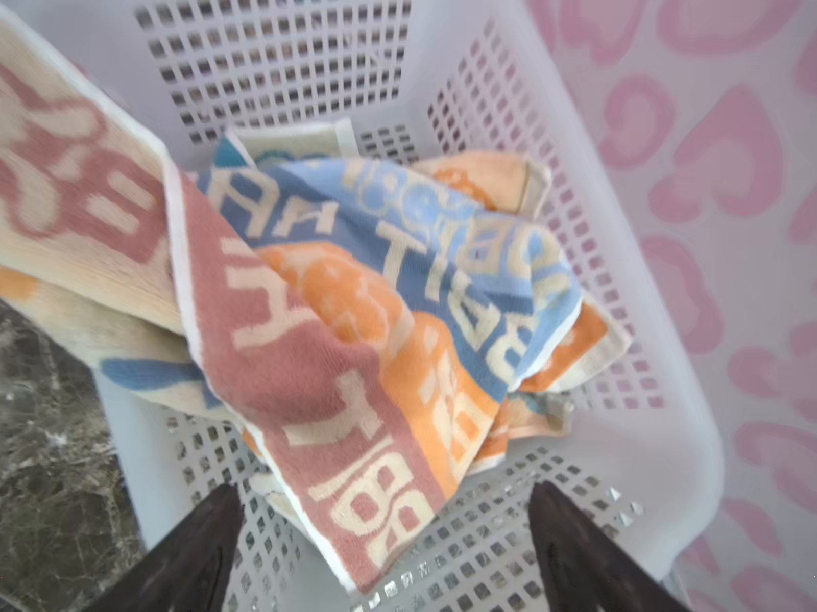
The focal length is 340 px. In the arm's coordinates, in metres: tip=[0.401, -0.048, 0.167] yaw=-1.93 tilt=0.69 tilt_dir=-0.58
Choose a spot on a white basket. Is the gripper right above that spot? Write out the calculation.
White basket: pixel (440, 75)
Going straight down, the gripper lands at: (354, 458)
Error right in the picture ≈ 0.069 m
Error up in the picture ≈ 0.245 m
Picture right, in the arm's axes = (cos(yaw), sin(yaw)) = (cos(-1.93), sin(-1.93)) = (-0.352, -0.936)
Picture up, in the arm's axes = (-sin(yaw), cos(yaw)) = (0.936, -0.352)
Move = error right × picture right + error up × picture up = 0.069 × (-0.352, -0.936) + 0.245 × (0.936, -0.352) = (0.205, -0.151) m
New position = tip + move = (0.401, -0.048) + (0.205, -0.151) = (0.606, -0.199) m
Length of the move = √(0.205² + (-0.151)²) = 0.255 m
Lined up (within 0.02 m)? 0.255 ≥ 0.02, so no
